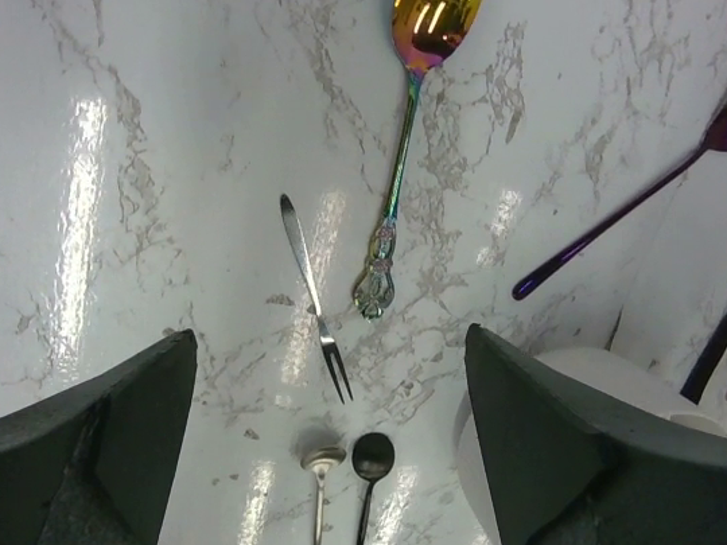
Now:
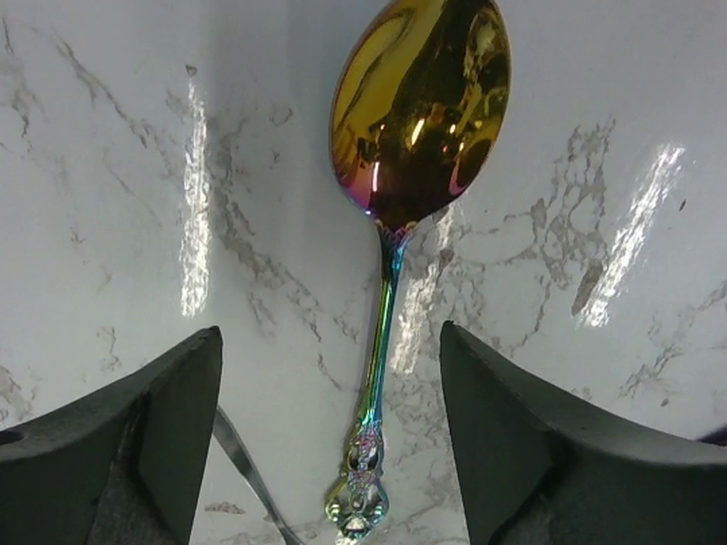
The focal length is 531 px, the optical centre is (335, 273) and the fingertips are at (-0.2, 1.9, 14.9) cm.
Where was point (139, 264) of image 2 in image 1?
[261, 87]
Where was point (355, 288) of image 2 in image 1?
[388, 115]
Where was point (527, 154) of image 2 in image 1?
[484, 35]
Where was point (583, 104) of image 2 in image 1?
[513, 7]
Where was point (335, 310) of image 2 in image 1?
[375, 130]
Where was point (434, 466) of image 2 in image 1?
[424, 260]
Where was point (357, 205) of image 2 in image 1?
[396, 55]
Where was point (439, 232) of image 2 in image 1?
[437, 80]
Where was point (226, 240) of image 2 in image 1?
[317, 74]
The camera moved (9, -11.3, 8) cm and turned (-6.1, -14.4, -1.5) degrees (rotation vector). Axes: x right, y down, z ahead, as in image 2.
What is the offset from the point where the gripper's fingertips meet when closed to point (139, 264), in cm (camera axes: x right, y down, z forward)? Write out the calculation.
Same point in image 1: (261, 87)
Lens distortion: small
With the camera's turn undone = (261, 87) rotated by (6.1, 14.4, 1.5) degrees = (401, 21)
Shift in x = 401 − 139 = 262 px
Pixels from centre = 401 − 335 = 66 px
Depth = (focal length × move right − pixels from centre × move ahead) ÷ shift = (531 × 9 − 66 × 8) ÷ 262 = (4779 − 528) ÷ 262 = 4251 ÷ 262 = 16.2 cm
Right of the camera = (x − centre x) × depth ÷ focal length = (139 − 335) × 16.2 ÷ 531 = -6.0 cm
Down from the camera = (y − centre y) × depth ÷ focal length = (264 − 273) × 16.2 ÷ 531 = -0.3 cm
From the fingertips = (right, down, depth) − fingertips = (-6.0, -0.3, 16.2) − (-0.2, 1.9, 14.9) = (-5.8, -2.2, 1.3) cm
Would closing now pinch that exact spot? no
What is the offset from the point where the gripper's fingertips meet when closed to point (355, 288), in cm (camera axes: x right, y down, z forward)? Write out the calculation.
Same point in image 1: (388, 115)
Lens distortion: small
With the camera's turn undone = (388, 115) rotated by (6.1, 14.4, 1.5) degrees = (540, 42)
Shift in y = 42 − 288 = -246 px
Pixels from centre = 42 − 273 = -231 px
Depth = (focal length × move down − pixels from centre × move ahead) ÷ shift = (531 × (-11.3) − (-231) × 8) ÷ (-246) = (-6000.3 − (-1848)) ÷ (-246) = -4152.3 ÷ (-246) = 16.9 cm
Right of the camera = (x − centre x) × depth ÷ focal length = (355 − 335) × 16.9 ÷ 531 = 0.6 cm
Down from the camera = (y − centre y) × depth ÷ focal length = (288 − 273) × 16.9 ÷ 531 = 0.5 cm
From the fingertips = (right, down, depth) − fingertips = (0.6, 0.5, 16.9) − (-0.2, 1.9, 14.9) = (0.8, -1.4, 2.0) cm
Would closing now pinch that exact spot? no
